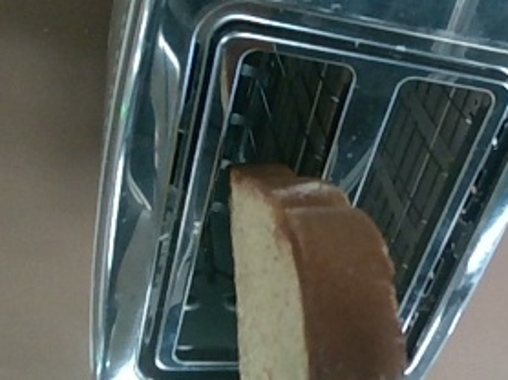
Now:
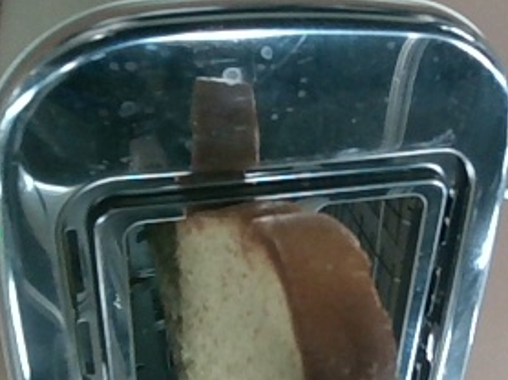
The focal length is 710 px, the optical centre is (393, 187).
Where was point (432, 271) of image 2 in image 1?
[480, 169]
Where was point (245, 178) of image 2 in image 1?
[354, 34]
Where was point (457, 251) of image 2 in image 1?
out of view
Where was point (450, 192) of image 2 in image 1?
out of view
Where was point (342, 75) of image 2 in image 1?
out of view
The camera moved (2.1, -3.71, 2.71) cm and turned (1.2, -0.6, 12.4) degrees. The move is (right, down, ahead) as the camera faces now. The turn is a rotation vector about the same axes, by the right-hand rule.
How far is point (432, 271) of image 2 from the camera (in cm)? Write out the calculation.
Same point in image 1: (480, 169)
Lens distortion: small
Without the rotation = (480, 169) rotated by (-1.2, 0.6, -12.4) degrees = (483, 165)
Parallax in y = 165 - 271 = -106 px
Pixels from centre = 165 - 187 = -22 px
Depth = (focal length * move down - pixels from centre * move ahead) / parallax = (710 * (-3.71) - (-22) * 2.71) / (-106) = (-2634.1 - (-59.62)) / (-106) = -2574.48 / (-106) = 24.3 cm
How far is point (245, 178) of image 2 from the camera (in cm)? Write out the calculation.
Same point in image 1: (354, 34)
Lens distortion: small
Without the rotation = (354, 34) rotated by (-1.2, 0.6, -12.4) degrees = (331, 61)
Parallax in y = 61 - 178 = -117 px
Pixels from centre = 61 - 187 = -126 px
Depth = (focal length * move down - pixels from centre * move ahead) / parallax = (710 * (-3.71) - (-126) * 2.71) / (-117) = (-2634.1 - (-341.46)) / (-117) = -2292.64 / (-117) = 19.6 cm
